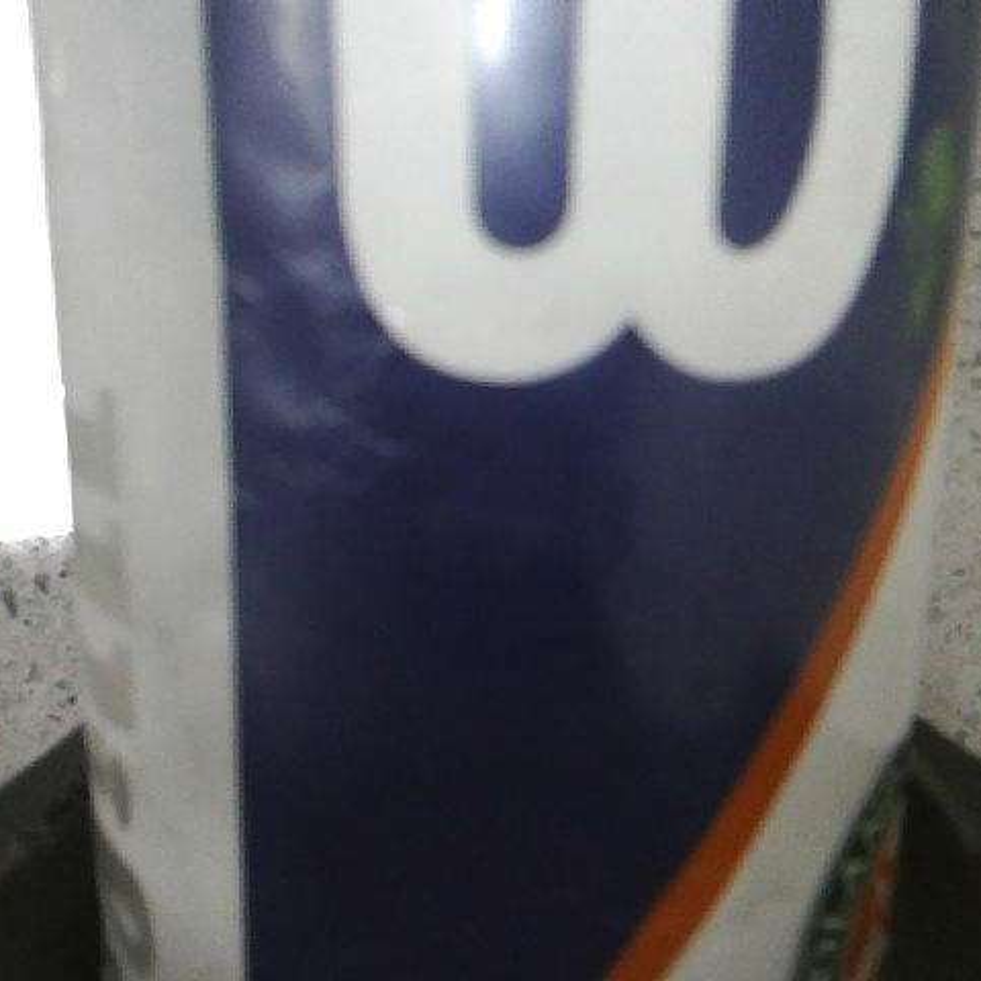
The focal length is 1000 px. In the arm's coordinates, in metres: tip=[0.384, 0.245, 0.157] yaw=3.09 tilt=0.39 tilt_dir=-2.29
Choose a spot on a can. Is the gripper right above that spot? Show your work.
Can: pixel (505, 332)
Where the gripper would land: (491, 743)
Offset right in the image ≈ -0.012 m
Offset up in the image ≈ 0.043 m
Image right, in the arm's axes = (cos(yaw), sin(yaw)) = (cos(3.09), sin(3.09)) = (-0.999, 0.052)
Image up, in the arm's axes = (-sin(yaw), cos(yaw)) = (-0.052, -0.999)
Move = offset right × image right + offset up × image up = -0.012 × (-0.999, 0.052) + 0.043 × (-0.052, -0.999) = (0.010, -0.044) m
Target = tip + move = (0.384, 0.245) + (0.010, -0.044) = (0.394, 0.201) m
Length of the move = √(0.010² + (-0.044)²) = 0.045 m
Lined up (within 0.02 m)? 0.045 ≥ 0.02, so no
